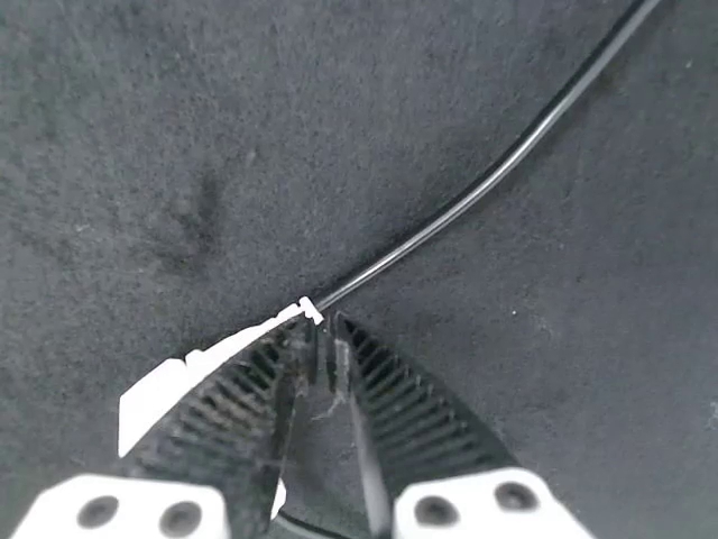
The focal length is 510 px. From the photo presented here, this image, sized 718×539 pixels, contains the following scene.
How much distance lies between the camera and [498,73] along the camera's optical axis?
129mm

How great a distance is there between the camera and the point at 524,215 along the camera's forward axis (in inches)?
5.67

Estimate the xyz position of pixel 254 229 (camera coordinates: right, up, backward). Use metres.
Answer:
(-0.027, 0.009, -0.140)

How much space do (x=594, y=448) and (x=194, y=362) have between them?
0.456 feet

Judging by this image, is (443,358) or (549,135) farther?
(443,358)

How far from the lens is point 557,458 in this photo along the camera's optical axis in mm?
181

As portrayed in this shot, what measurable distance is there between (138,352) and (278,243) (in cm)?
5.3

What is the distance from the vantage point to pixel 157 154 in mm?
128

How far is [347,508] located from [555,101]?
0.489ft

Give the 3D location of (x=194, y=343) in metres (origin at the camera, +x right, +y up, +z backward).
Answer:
(-0.046, -0.024, -0.150)

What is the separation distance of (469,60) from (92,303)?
0.392 ft

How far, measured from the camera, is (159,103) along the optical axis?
12.5cm

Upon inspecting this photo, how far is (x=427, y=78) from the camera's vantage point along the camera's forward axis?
0.128m

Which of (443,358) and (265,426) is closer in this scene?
(265,426)

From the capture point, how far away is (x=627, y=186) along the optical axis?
0.142 m

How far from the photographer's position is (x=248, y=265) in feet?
0.471

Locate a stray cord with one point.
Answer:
(494,181)
